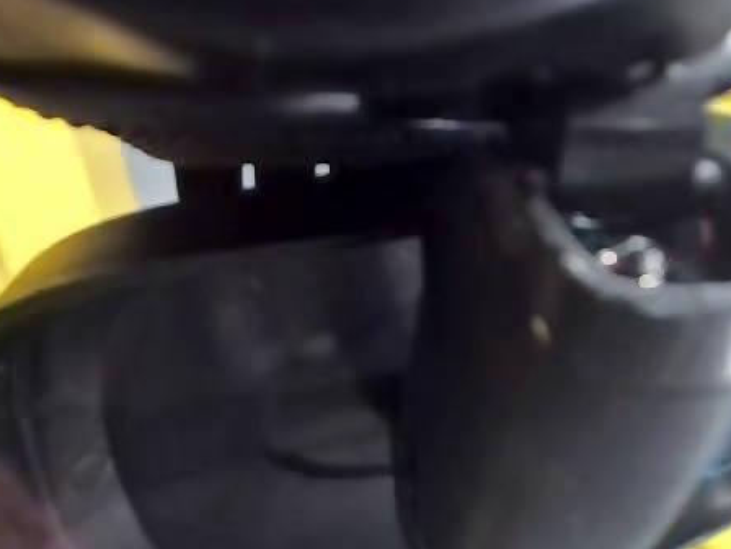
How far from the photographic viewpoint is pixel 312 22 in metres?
0.047

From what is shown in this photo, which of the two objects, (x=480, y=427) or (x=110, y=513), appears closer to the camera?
(x=480, y=427)

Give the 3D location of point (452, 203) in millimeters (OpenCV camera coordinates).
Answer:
(11, -9, 63)

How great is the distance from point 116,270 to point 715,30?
3.06 inches

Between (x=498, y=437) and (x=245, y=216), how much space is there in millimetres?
48

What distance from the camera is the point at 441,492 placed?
0.078 meters

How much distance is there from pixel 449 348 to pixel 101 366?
7.4cm

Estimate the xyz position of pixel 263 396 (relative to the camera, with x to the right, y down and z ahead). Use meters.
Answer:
(-0.023, 0.028, 0.110)

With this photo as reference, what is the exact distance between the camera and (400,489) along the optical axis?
9.1cm

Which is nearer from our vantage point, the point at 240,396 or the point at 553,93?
the point at 553,93

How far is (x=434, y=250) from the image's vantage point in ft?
0.224

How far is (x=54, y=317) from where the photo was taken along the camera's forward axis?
89 millimetres

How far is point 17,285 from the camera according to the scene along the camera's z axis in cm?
7.1

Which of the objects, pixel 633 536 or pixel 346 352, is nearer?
pixel 633 536

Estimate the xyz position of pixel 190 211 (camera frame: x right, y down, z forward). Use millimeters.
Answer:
(-29, -10, 78)

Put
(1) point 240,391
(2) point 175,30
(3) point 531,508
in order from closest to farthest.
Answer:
(2) point 175,30 → (3) point 531,508 → (1) point 240,391

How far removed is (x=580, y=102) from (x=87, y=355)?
98 mm

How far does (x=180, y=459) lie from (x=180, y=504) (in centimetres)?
1.3

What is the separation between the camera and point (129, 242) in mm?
73

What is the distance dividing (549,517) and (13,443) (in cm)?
9.5

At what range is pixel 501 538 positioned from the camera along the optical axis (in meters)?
0.071

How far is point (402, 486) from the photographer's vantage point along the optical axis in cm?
9.0

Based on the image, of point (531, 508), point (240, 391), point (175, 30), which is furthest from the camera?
point (240, 391)
